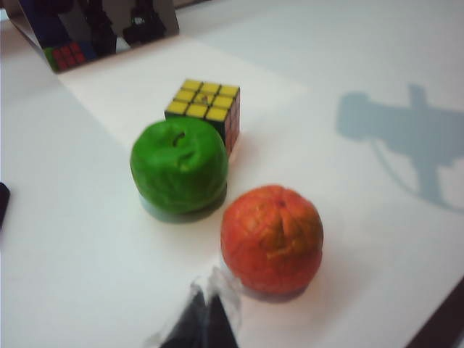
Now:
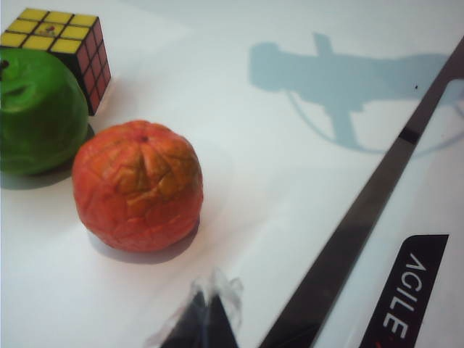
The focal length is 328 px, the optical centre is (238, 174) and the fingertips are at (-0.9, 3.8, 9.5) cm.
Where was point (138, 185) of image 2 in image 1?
[277, 243]
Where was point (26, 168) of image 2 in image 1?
[183, 209]
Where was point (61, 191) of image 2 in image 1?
[204, 228]
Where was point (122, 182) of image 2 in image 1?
[265, 239]
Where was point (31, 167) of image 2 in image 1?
[186, 209]
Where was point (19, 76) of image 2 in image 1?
[189, 143]
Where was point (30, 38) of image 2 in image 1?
[190, 106]
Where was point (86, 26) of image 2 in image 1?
[231, 96]
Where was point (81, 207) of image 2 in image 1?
[229, 252]
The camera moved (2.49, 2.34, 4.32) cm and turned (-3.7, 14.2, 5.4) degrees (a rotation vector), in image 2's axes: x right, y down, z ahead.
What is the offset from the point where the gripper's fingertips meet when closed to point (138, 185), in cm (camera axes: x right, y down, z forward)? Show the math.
Match in image 1: (277, 243)
Lens distortion: small
With the camera's turn undone = (277, 243) rotated by (3.7, -14.2, -5.4) degrees = (201, 221)
Disparity in x = 201 − 138 = 63 px
Pixels from centre = 201 − 238 = -37 px
Depth = (focal length × move right − pixels from centre × move ahead) ÷ disparity = (328 × 2.49 − (-37) × 4.32) ÷ 63 = (816.72 − (-159.84)) ÷ 63 = 976.56 ÷ 63 = 15.5 cm
Right of the camera = (x − centre x) × depth ÷ focal length = (138 − 238) × 15.5 ÷ 328 = -4.7 cm
Down from the camera = (y − centre y) × depth ÷ focal length = (185 − 174) × 15.5 ÷ 328 = 0.5 cm
Offset = (right, down, depth) − fingertips = (-4.7, 0.5, 15.5) − (-0.9, 3.8, 9.5) = (-3.8, -3.3, 6.0) cm
Would the fingertips close on that exact spot? no
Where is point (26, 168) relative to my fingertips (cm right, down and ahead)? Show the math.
Match in image 1: (183, 209)
Lens distortion: small
With the camera's turn undone = (183, 209) rotated by (3.7, -14.2, -5.4) degrees = (97, 199)
Disparity in x = 97 − 26 = 71 px
Pixels from centre = 97 − 238 = -141 px
Depth = (focal length × move right − pixels from centre × move ahead) ÷ disparity = (328 × 2.49 − (-141) × 4.32) ÷ 71 = (816.72 − (-609.12)) ÷ 71 = 1425.84 ÷ 71 = 20.1 cm
Right of the camera = (x − centre x) × depth ÷ focal length = (26 − 238) × 20.1 ÷ 328 = -13.0 cm
Down from the camera = (y − centre y) × depth ÷ focal length = (168 − 174) × 20.1 ÷ 328 = -0.4 cm
Offset = (right, down, depth) − fingertips = (-13.0, -0.4, 20.1) − (-0.9, 3.8, 9.5) = (-12.1, -4.2, 10.6) cm
Would the fingertips close on that exact spot? no
